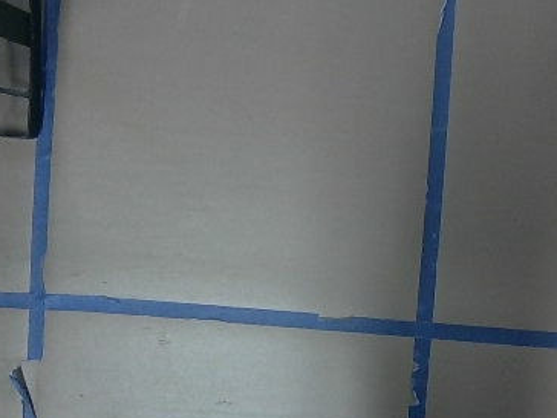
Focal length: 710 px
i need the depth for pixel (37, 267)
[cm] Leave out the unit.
44.9
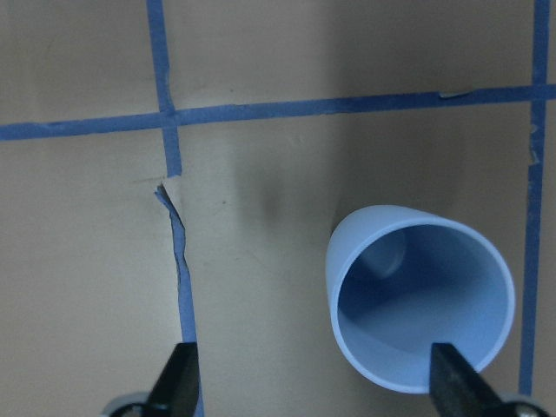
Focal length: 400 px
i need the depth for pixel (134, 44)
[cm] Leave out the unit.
25.3
